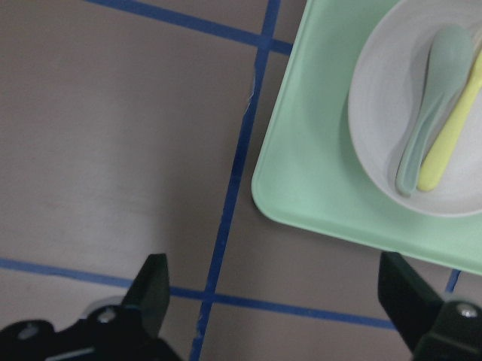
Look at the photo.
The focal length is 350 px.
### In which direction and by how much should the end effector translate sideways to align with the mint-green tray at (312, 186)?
Just about 4.3 cm right.

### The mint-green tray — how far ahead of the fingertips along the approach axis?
That'd be 15.7 cm.

